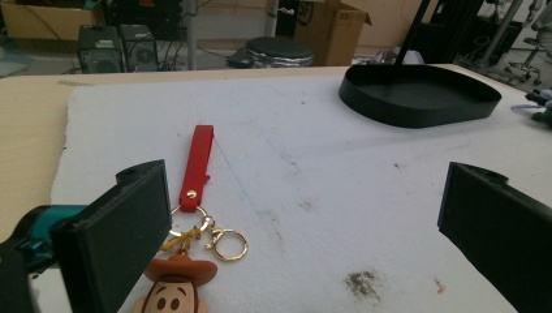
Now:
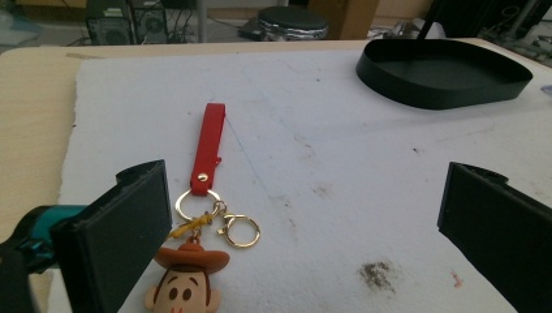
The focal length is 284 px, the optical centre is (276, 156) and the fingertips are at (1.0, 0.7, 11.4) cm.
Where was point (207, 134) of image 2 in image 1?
[196, 154]
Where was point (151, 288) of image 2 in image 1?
[139, 301]
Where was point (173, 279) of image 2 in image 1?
[162, 290]
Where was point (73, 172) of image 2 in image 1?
[62, 192]
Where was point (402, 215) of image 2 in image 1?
[386, 227]
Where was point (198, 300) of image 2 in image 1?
[186, 309]
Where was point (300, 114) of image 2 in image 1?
[285, 134]
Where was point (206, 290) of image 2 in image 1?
[194, 300]
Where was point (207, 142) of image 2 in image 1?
[195, 161]
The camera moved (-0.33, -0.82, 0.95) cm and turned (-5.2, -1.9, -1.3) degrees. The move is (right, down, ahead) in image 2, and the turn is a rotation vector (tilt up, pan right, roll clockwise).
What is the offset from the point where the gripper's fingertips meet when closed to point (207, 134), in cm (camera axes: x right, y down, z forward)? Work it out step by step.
Same point in image 1: (196, 154)
Lens distortion: small
Without the rotation = (196, 154) rotated by (5.2, 1.9, 1.3) degrees = (206, 127)
Disparity in y = 127 - 134 = -7 px, too small to triangulate
Depth ≈ 24.5 cm
Right of the camera = (x - centre x) × depth / focal length = (207 - 276) × 24.5 / 284 = -6.0 cm
Down from the camera = (y - centre y) × depth / focal length = (134 - 156) × 24.5 / 284 = -1.9 cm
From the fingertips = (right, down, depth) - fingertips = (-6.0, -1.9, 24.5) - (1.0, 0.7, 11.4) = (-7.0, -2.6, 13.1) cm
Between the fingers? no
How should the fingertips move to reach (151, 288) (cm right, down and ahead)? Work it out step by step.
Same point in image 1: (139, 301)
Lens distortion: small
Without the rotation = (139, 301) rotated by (5.2, 1.9, 1.3) degrees = (153, 265)
Disparity in y = 265 - 288 = -23 px
Pixels from centre = 265 - 156 = 109 px
Depth = (focal length × move down - pixels from centre × move ahead) / disparity = (284 × (-0.82) - 109 × 0.95) / (-23) = (-232.88 - 103.55) / (-23) = -336.43 / (-23) = 14.6 cm
Right of the camera = (x - centre x) × depth / focal length = (151 - 276) × 14.6 / 284 = -6.4 cm
Down from the camera = (y - centre y) × depth / focal length = (288 - 156) × 14.6 / 284 = 6.8 cm
From the fingertips = (right, down, depth) - fingertips = (-6.4, 6.8, 14.6) - (1.0, 0.7, 11.4) = (-7.4, 6.1, 3.2) cm
Between the fingers? no
